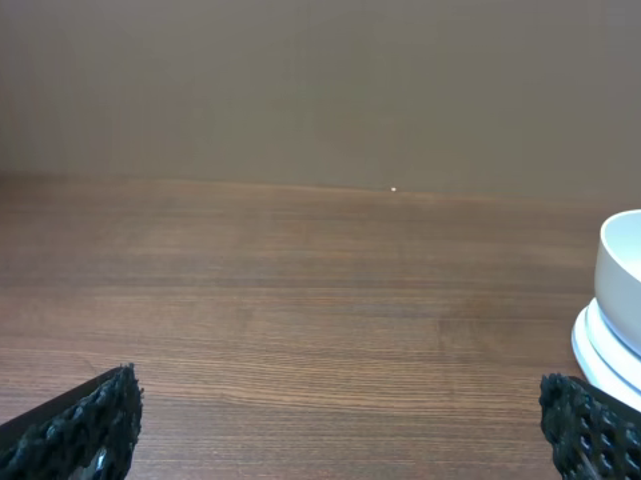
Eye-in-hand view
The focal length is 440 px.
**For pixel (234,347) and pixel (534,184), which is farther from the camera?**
pixel (534,184)

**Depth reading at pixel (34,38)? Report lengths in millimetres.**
approx. 552 millimetres

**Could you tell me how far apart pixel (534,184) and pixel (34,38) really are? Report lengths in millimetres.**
approx. 678 millimetres

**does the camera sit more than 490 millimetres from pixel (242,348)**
no

